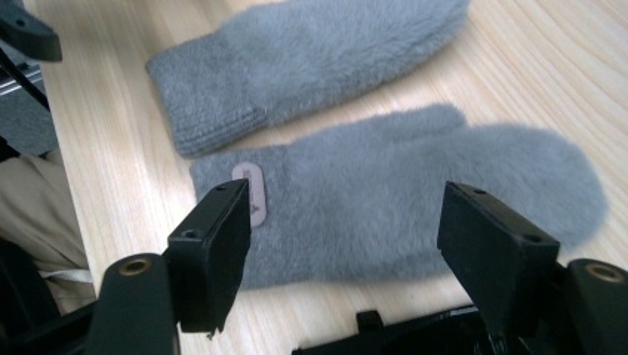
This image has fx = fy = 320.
plain mitten pixel:
311,61
the point at 55,74 z-depth (m):
0.25
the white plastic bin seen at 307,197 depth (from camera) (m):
Can't see any white plastic bin.
